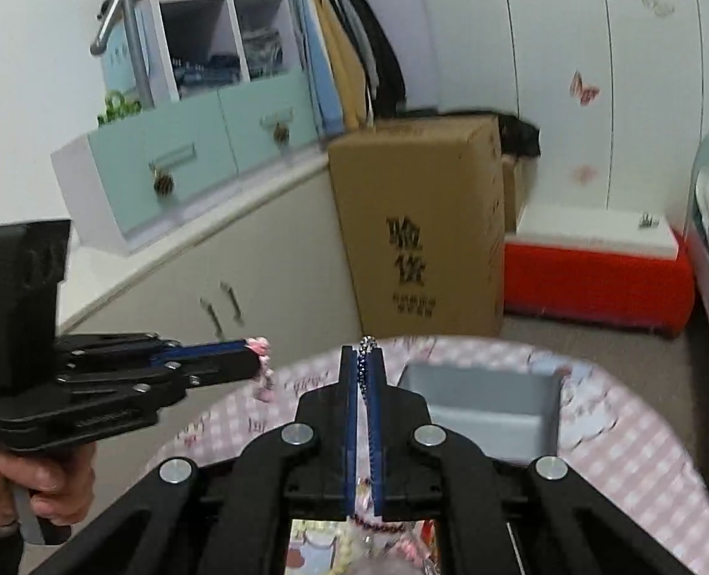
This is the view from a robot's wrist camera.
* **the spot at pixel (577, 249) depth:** 1.188 m.
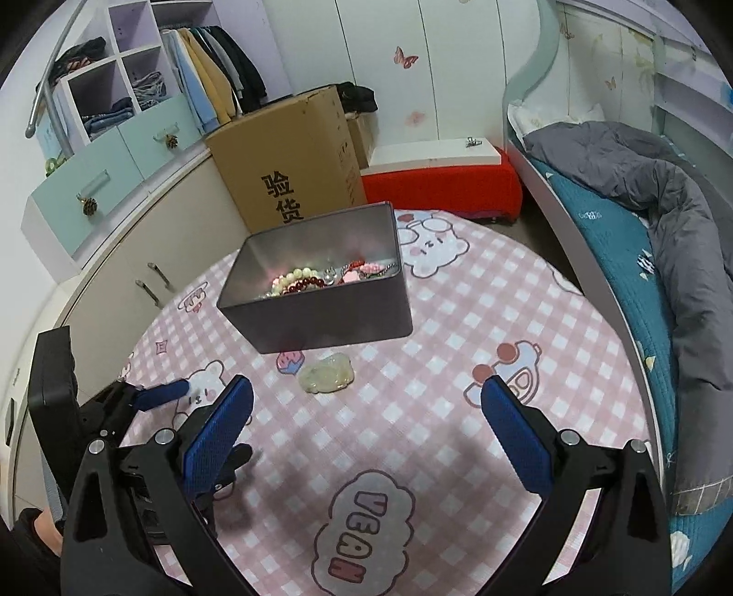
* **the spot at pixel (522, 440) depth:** 0.071 m.
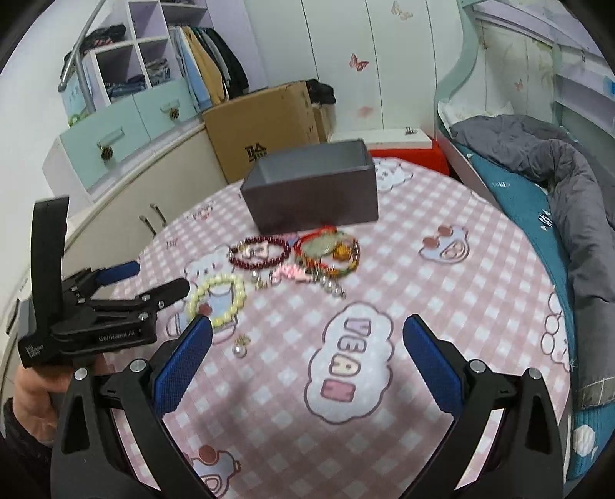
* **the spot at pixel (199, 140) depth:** 0.914 m.
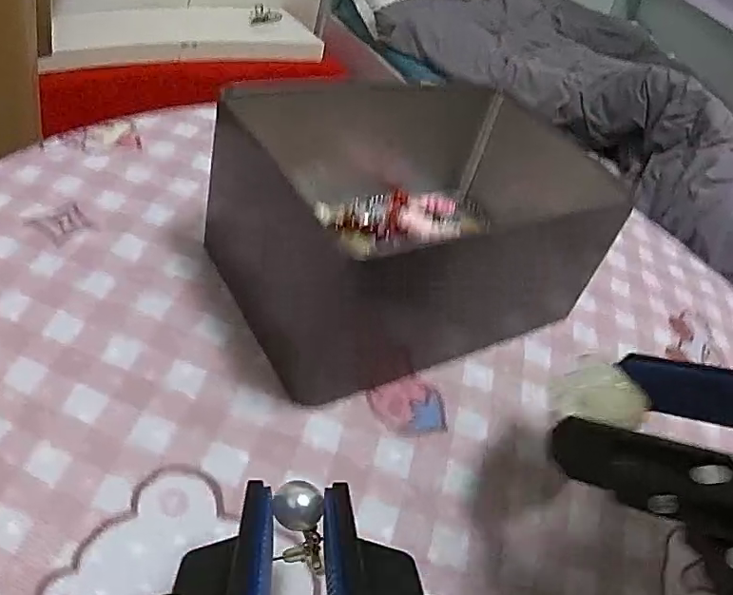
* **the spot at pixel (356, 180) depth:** 0.260 m.
